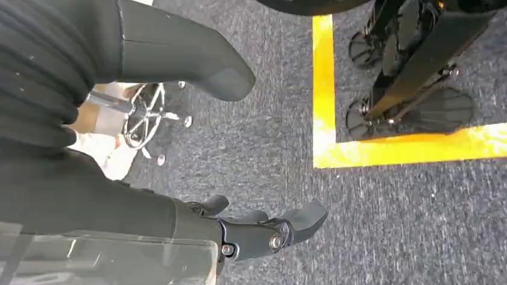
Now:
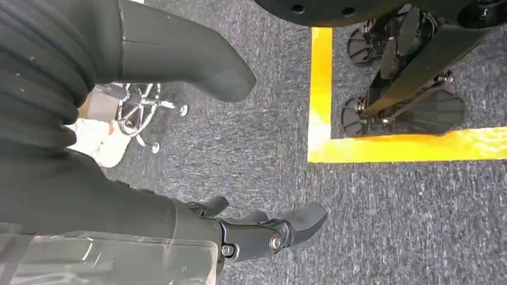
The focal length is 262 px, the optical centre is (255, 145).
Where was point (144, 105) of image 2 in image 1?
[149, 118]
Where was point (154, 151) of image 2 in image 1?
[160, 163]
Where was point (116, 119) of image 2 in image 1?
[122, 132]
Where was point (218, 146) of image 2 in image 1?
[223, 156]
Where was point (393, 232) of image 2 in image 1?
[406, 237]
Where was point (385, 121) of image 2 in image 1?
[391, 121]
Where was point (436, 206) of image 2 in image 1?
[450, 209]
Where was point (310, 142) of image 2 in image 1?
[315, 147]
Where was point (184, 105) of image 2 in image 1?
[188, 117]
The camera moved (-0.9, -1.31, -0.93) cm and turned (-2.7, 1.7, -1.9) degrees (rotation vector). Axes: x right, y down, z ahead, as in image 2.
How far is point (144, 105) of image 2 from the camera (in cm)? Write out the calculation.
Match in image 1: (149, 118)
Lens distortion: small
With the camera's turn undone = (149, 118) rotated by (2.7, -1.7, 1.9) degrees = (140, 101)
Shift in x = 140 − 144 = -4 px, too small to triangulate
Depth ≈ 102.5 cm
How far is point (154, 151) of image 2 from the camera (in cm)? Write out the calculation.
Match in image 1: (160, 163)
Lens distortion: small
With the camera's turn undone = (160, 163) rotated by (2.7, -1.7, 1.9) degrees = (151, 147)
Shift in y = 147 − 151 = -4 px, too small to triangulate
Depth ≈ 99.2 cm
